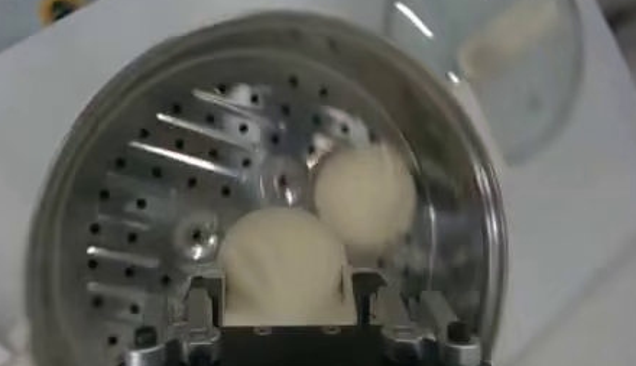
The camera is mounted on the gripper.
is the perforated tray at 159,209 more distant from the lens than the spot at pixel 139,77 yes
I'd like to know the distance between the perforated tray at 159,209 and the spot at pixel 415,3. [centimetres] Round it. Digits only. 40
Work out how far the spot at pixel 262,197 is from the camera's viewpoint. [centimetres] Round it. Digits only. 35
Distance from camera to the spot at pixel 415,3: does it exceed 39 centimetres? yes
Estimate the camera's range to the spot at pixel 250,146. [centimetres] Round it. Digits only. 34
